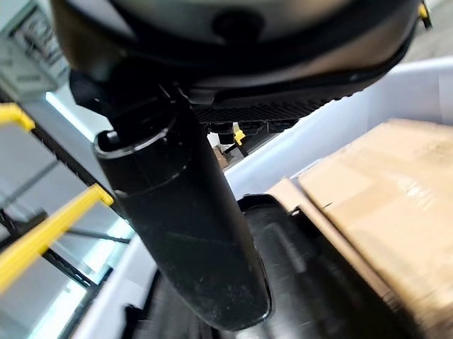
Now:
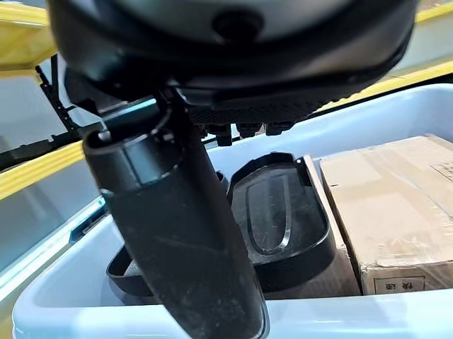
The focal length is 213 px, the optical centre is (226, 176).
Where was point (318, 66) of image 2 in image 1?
on the gripper
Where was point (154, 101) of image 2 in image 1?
moved
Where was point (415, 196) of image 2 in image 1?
[422, 194]
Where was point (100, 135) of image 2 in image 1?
on the gripper
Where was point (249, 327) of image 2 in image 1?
on the gripper
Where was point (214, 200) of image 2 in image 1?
on the gripper
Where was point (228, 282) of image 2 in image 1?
on the gripper
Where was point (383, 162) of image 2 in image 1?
[364, 163]
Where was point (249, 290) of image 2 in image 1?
on the gripper
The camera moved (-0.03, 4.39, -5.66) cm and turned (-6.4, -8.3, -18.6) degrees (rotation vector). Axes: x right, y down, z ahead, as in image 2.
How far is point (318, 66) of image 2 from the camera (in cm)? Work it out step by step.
Match in image 1: it moves with the camera, so can't triangulate
Estimated depth ≈ 5.0 cm
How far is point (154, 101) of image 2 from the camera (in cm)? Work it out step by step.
Match in image 1: it moved, so can't triangulate
Estimated depth ≈ 6.0 cm
